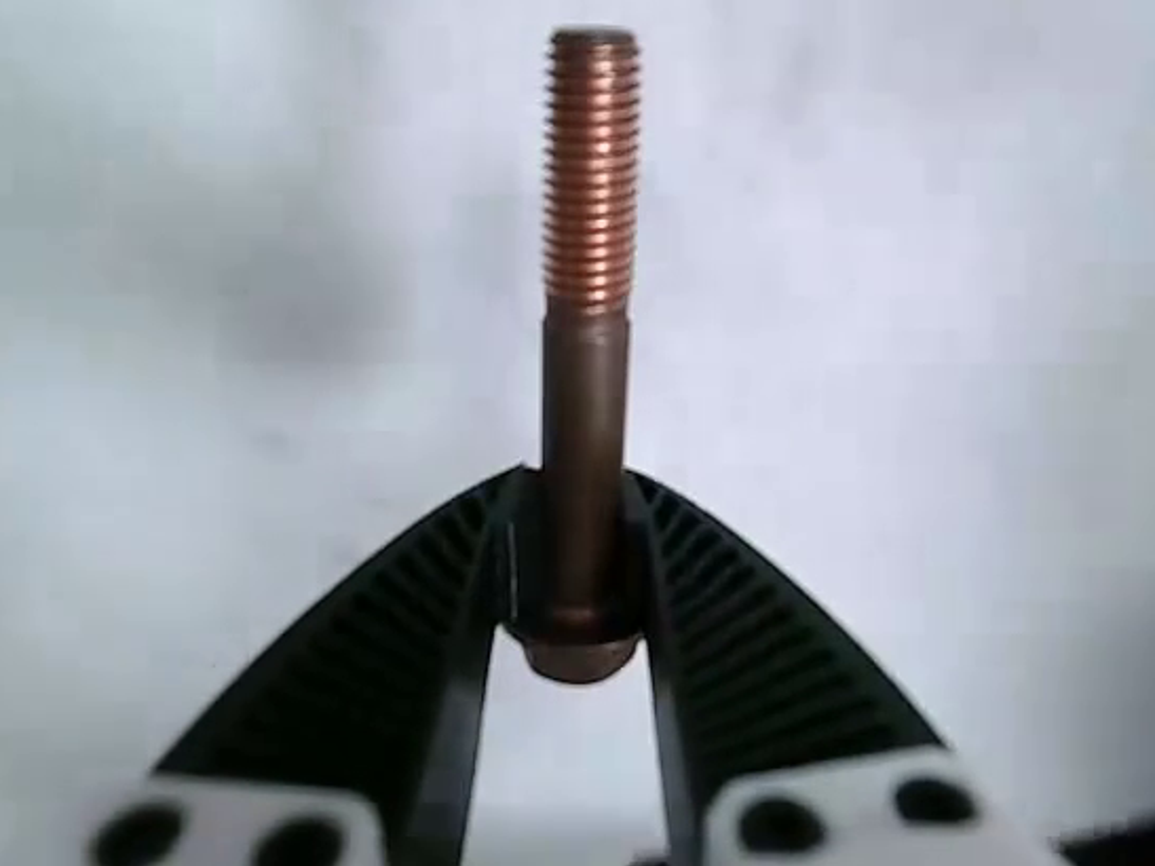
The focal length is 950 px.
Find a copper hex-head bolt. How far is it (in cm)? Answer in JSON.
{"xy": [594, 62], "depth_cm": 10.1}
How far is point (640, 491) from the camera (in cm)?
13.0
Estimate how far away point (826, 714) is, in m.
0.09
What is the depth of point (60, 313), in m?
0.16
